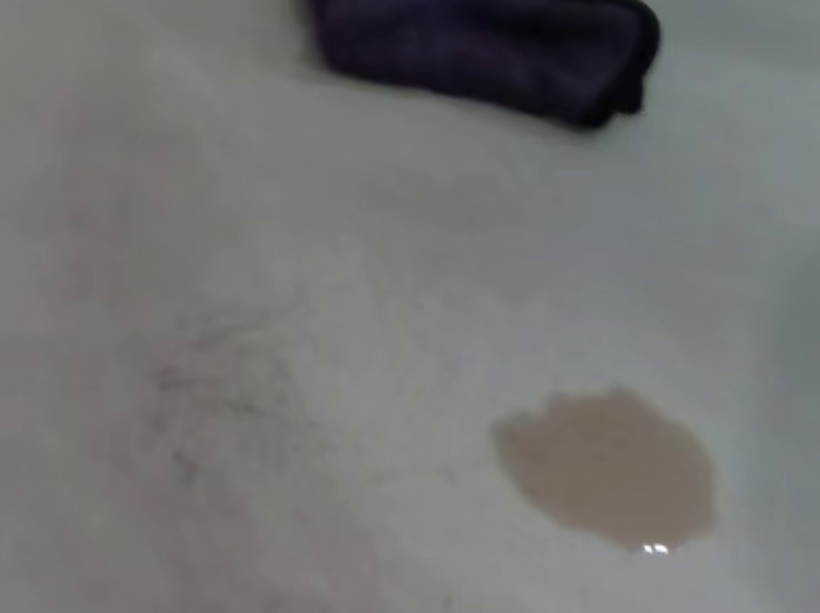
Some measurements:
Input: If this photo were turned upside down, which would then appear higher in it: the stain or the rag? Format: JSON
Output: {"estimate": "the stain"}
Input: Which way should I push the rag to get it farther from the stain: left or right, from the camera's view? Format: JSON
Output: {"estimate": "left"}
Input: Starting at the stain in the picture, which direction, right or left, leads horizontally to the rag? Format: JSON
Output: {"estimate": "left"}
